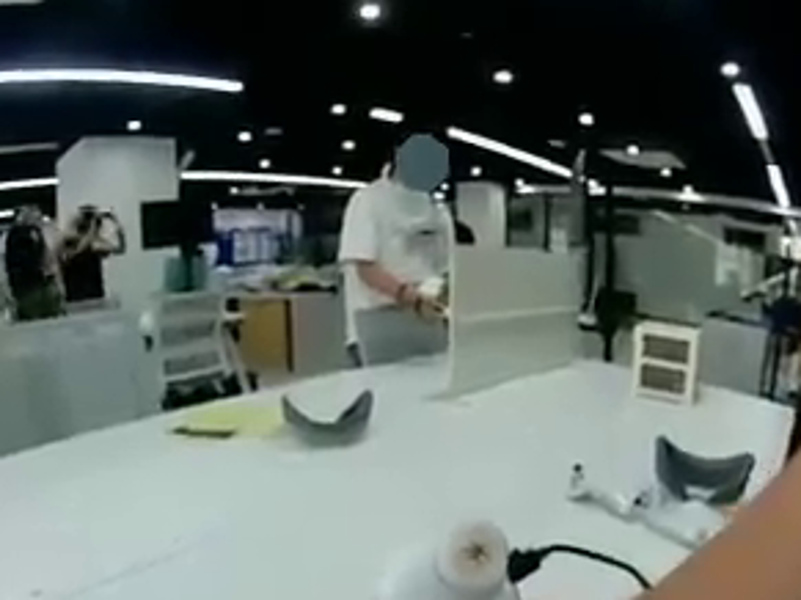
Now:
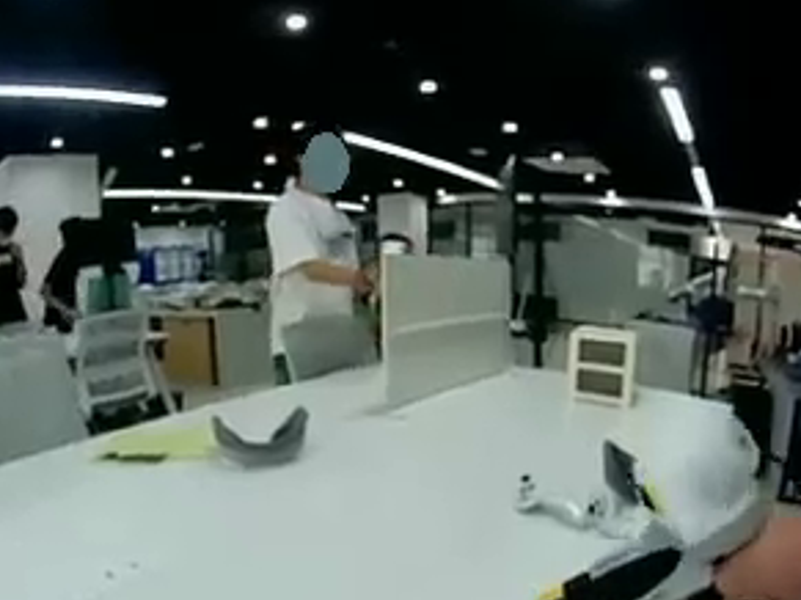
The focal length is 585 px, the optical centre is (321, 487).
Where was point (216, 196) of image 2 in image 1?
[294, 180]
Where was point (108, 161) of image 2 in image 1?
[186, 144]
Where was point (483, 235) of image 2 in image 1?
[561, 227]
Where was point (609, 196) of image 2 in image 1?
[686, 192]
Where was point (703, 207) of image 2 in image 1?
[778, 206]
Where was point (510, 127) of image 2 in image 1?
[586, 119]
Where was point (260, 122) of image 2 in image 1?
[338, 108]
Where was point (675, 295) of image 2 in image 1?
[748, 295]
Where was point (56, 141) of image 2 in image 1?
[133, 124]
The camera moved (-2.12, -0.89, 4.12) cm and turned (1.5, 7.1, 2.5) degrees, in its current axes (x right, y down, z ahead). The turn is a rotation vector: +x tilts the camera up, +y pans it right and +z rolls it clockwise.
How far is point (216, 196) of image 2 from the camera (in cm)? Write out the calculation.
Match in image 1: (294, 180)
Lens distortion: too large to triangulate
Depth ≈ 550.4 cm
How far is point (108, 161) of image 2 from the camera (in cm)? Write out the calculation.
Match in image 1: (186, 144)
Lens distortion: too large to triangulate
Depth ≈ 543.0 cm
